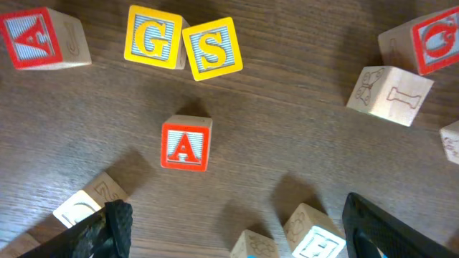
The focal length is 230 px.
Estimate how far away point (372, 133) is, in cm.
18.1
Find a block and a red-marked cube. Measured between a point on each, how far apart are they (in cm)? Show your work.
Block: at (209, 38), depth ≈ 13.4 cm
Red-marked cube: at (187, 129), depth ≈ 14.7 cm
Gap across the image ≈ 5.5 cm
Depth gap = 14.7 − 13.4 = 1.3 cm
Straight-line distance = √(gap across the image² + depth gap²) = √(5.5² + 1.3²) = 5.7 cm
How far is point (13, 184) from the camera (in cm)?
18.9
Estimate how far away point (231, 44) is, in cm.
13.5
